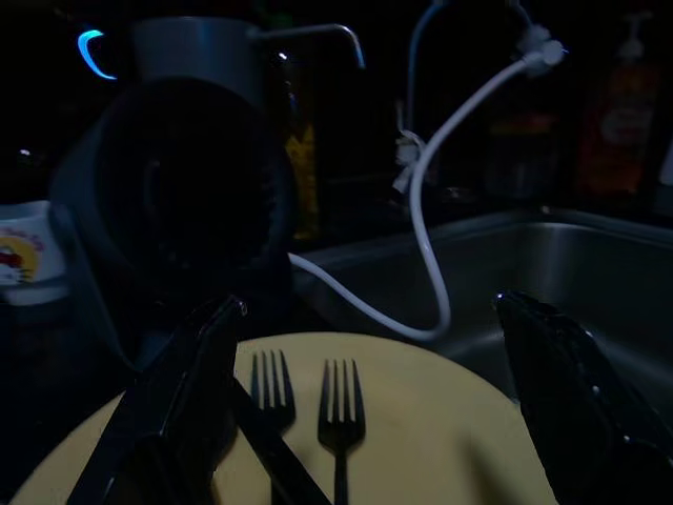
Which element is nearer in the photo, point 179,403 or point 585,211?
point 179,403

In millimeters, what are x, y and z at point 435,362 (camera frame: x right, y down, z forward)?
(54, 64, 242)

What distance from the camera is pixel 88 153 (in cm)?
23.6

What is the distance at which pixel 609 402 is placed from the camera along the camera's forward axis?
0.07 metres

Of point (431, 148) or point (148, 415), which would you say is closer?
point (148, 415)

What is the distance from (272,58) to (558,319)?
460 mm

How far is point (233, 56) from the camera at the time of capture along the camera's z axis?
1.339 ft

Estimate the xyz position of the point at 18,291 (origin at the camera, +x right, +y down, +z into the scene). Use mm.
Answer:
(-283, 37, 374)

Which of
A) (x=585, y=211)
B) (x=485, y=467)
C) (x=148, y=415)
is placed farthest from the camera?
(x=585, y=211)

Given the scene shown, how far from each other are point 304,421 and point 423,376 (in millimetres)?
69

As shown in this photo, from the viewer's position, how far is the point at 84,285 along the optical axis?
0.26m

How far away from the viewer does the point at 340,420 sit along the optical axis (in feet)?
0.71

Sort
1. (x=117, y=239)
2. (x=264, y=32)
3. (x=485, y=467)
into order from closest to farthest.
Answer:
(x=485, y=467)
(x=117, y=239)
(x=264, y=32)

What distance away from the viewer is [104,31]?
0.44 meters

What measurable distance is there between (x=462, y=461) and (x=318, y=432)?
2.68 inches

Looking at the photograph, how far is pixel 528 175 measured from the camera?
0.72 metres

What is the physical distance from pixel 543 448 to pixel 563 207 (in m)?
0.69

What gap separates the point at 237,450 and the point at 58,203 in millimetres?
185

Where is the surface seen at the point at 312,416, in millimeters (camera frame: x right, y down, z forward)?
(-14, 86, 221)

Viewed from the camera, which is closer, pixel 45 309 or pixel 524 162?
pixel 45 309

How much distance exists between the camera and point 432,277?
416 millimetres

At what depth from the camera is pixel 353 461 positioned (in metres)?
0.20
